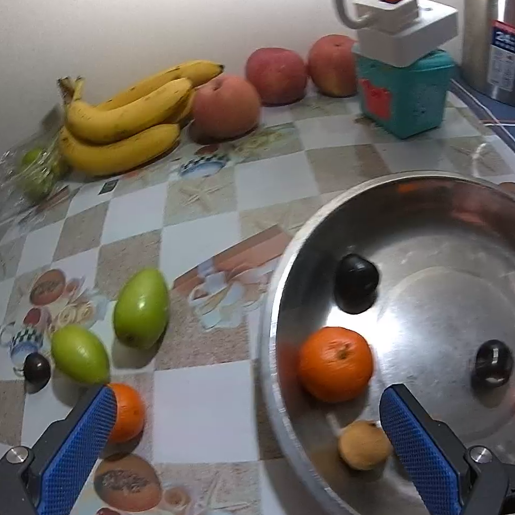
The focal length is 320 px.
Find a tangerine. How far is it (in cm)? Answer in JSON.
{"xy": [336, 360], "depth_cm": 14.7}
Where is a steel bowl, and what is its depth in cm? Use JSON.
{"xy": [474, 267], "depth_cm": 18.1}
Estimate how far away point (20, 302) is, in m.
0.277
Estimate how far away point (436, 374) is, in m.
0.160
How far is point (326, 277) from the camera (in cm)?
19.5
